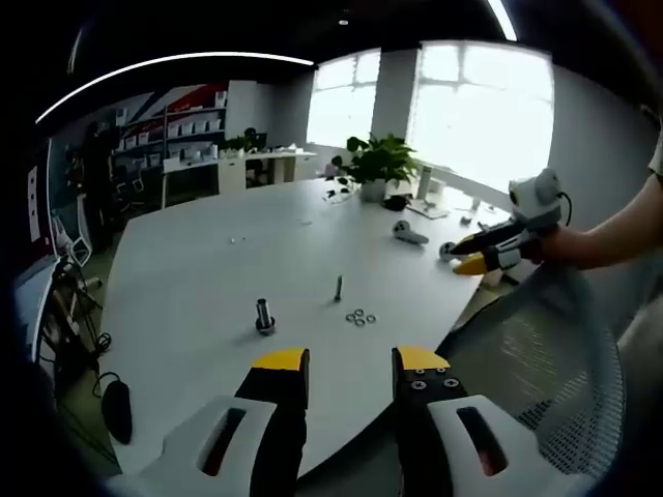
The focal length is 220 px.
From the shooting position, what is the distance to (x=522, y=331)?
0.770 ft

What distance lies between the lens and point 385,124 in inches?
98.24

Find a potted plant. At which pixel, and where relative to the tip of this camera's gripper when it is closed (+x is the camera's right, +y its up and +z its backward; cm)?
[380,165], offset (15.7, 46.0, -83.2)

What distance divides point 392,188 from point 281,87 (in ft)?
16.997

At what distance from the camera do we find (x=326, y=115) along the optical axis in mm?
3485

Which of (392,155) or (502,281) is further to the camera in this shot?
(502,281)

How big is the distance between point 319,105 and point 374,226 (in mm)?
3941

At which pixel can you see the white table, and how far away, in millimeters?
[217,269], 464 millimeters

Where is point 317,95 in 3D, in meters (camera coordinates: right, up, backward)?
(-0.592, 3.108, -3.494)

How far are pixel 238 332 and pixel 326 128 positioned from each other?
160.71 inches

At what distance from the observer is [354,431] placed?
0.212m

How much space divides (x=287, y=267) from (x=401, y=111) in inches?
104.85

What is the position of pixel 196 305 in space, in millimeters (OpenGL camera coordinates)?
(-301, -104, -353)

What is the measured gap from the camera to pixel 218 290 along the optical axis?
404 millimetres

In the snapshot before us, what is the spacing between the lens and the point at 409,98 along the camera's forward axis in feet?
7.009

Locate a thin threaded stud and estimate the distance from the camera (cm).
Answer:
(338, 287), 41.5 cm

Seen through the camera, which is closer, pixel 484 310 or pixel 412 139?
pixel 484 310

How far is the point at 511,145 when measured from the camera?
163.2 centimetres

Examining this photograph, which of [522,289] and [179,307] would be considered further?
[179,307]

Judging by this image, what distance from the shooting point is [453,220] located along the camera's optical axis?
1023 millimetres
